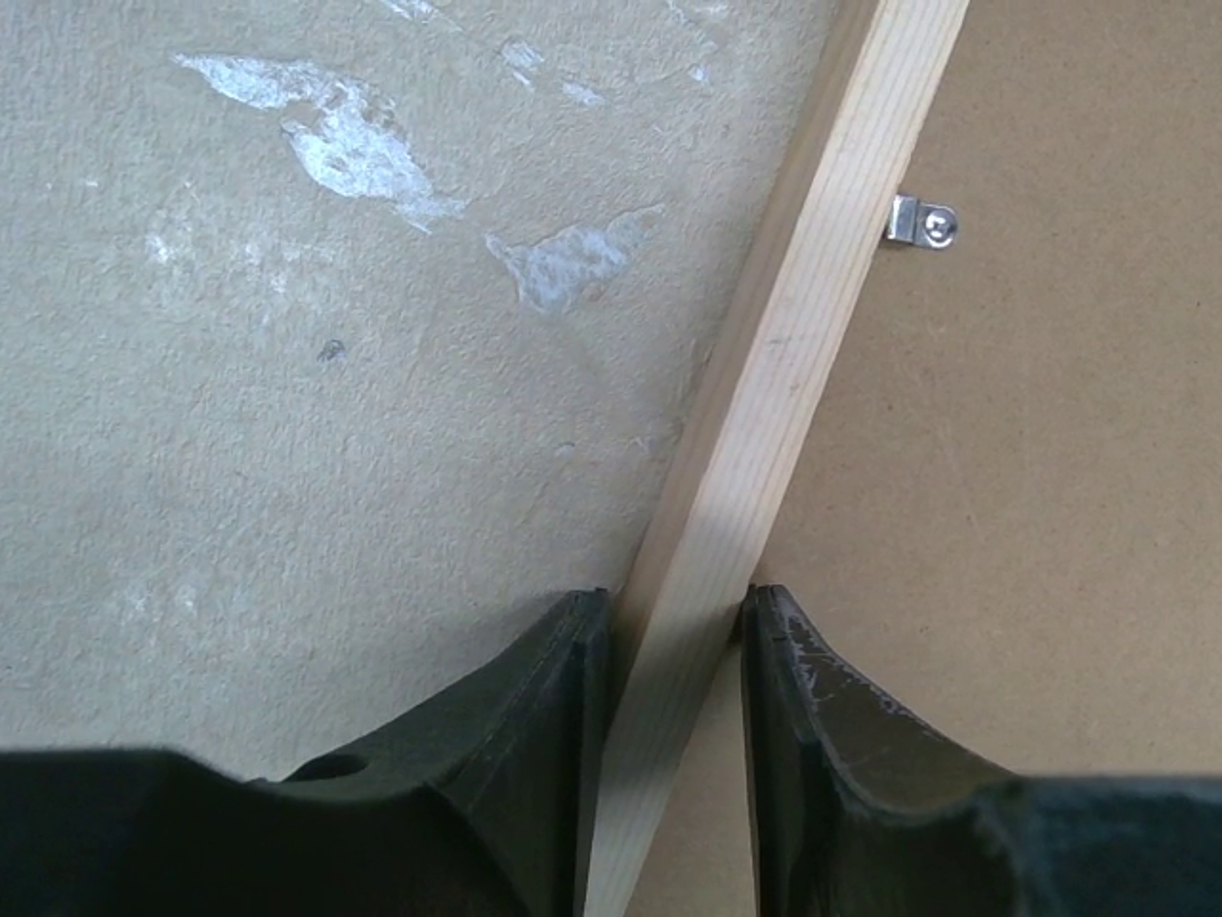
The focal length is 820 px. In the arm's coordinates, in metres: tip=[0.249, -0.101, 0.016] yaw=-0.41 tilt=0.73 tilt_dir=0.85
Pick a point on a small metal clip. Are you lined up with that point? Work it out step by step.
Small metal clip: pixel (921, 224)
Spot straight below the gripper: (679, 605)
Offset right in the image ≈ 0.046 m
Offset up in the image ≈ 0.069 m
Image right, in the arm's axes = (cos(yaw), sin(yaw)) = (cos(-0.41), sin(-0.41)) = (0.917, -0.399)
Image up, in the arm's axes = (-sin(yaw), cos(yaw)) = (0.399, 0.917)
Move = offset right * image right + offset up * image up = 0.046 * (0.917, -0.399) + 0.069 * (0.399, 0.917) = (0.070, 0.045) m
New position = tip + move = (0.249, -0.101) + (0.070, 0.045) = (0.319, -0.056) m
Length of the move = sqrt(0.070^2 + 0.045^2) = 0.083 m
Lined up (within 0.02 m)? 0.083 >= 0.02, so no
